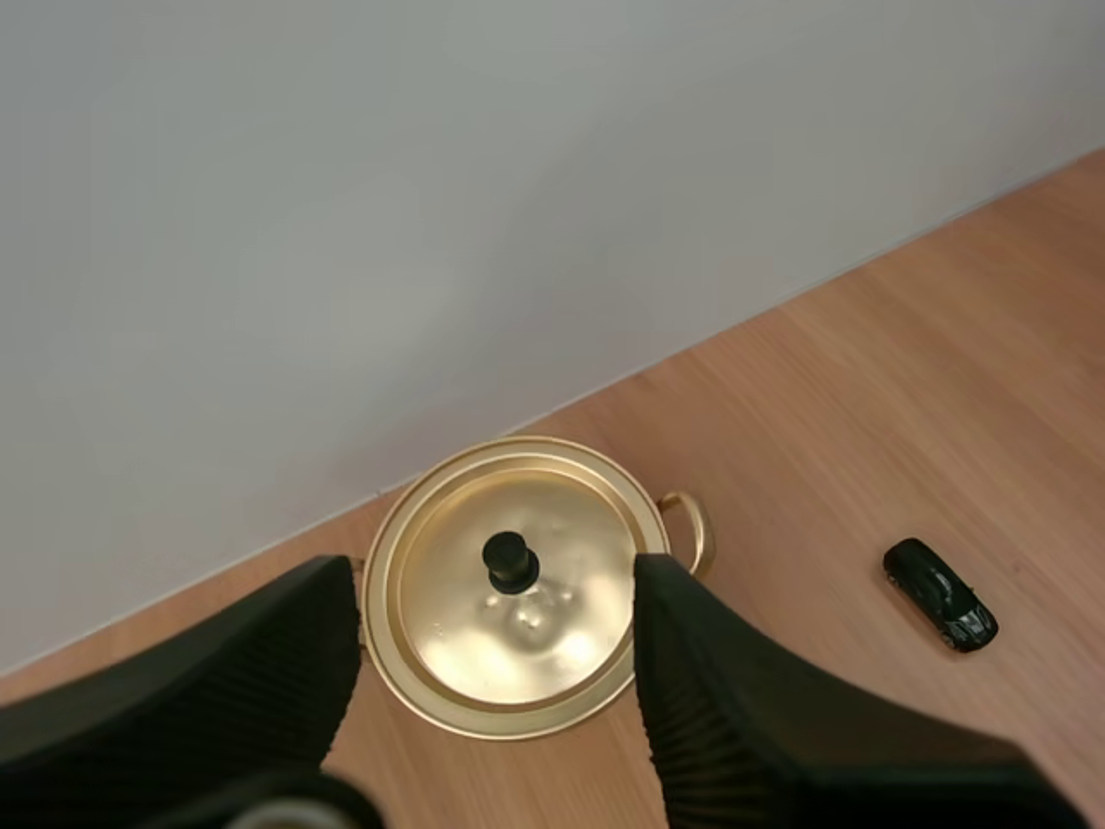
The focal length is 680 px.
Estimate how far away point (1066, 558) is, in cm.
39.6
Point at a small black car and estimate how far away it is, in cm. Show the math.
Location: (941, 594)
Edge pixels: (923, 610), (959, 578)
Size in the image = sqrt((959 - 923)^2 + (610 - 578)^2) = 48 px
Physical size ≈ 2.7 cm
Distance = focal length * physical size / size in the image = 680 * 2.7 / 48 = 38.3 cm
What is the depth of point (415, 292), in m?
0.370
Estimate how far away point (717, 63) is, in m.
0.347
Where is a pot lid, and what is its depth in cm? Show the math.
Location: (561, 605)
Edge pixels: (466, 736), (549, 436)
Size in the image = sqrt((549 - 466)^2 + (736 - 436)^2) = 311 px
Physical size ≈ 16.6 cm
Distance = focal length * physical size / size in the image = 680 * 16.6 / 311 = 36.3 cm
